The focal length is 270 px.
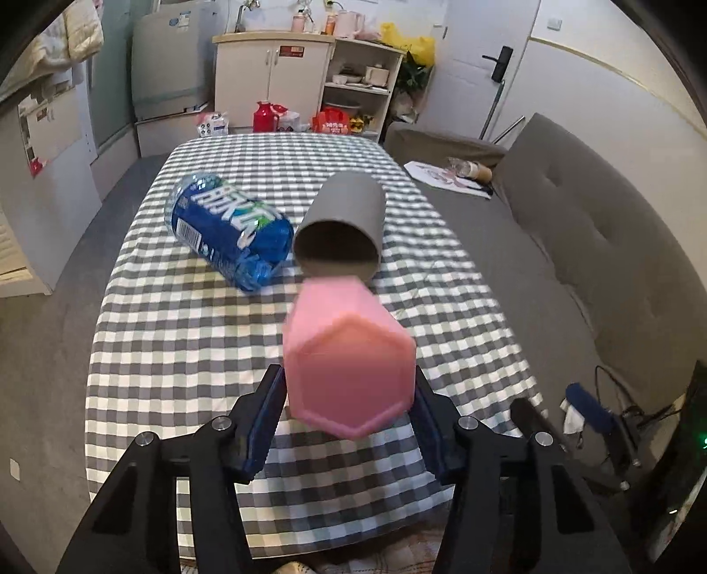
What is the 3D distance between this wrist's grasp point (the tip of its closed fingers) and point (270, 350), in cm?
8.0

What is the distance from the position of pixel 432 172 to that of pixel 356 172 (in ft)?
2.752

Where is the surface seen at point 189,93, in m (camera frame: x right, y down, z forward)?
(-0.936, -1.278, 1.090)

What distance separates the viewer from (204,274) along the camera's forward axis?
0.219 metres

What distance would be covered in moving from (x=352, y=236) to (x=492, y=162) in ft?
3.643

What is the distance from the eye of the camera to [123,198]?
3.338ft

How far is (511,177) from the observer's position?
88.2cm

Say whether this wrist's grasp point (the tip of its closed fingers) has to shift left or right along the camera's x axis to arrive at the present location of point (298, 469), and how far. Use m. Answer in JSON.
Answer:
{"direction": "left", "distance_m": 0.027}

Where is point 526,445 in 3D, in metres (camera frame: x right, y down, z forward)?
(0.059, 0.046, 0.063)

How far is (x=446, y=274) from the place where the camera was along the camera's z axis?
27.2cm

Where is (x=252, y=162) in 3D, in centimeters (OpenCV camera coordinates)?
(-13.5, -20.7, 35.0)

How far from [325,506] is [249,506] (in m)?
0.046

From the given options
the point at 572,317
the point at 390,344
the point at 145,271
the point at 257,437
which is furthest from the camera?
the point at 572,317

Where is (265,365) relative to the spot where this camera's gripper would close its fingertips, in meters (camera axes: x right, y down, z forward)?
(-0.054, 0.010, 0.053)

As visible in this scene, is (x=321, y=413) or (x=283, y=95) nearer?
(x=321, y=413)

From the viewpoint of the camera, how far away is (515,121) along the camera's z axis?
904 millimetres

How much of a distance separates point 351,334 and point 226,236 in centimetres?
12.6

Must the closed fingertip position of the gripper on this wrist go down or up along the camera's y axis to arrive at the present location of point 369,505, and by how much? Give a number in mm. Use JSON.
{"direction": "down", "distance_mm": 93}

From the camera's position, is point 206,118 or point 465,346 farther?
point 206,118

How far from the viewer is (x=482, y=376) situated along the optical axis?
0.677ft

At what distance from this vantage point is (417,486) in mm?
146

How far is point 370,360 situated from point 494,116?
5.197 ft

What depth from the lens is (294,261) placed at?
0.807ft

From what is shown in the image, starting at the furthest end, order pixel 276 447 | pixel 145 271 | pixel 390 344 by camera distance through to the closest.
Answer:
pixel 145 271
pixel 276 447
pixel 390 344

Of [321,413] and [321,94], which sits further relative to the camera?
[321,94]

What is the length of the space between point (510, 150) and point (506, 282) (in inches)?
27.58

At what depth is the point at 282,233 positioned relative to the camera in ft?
0.656
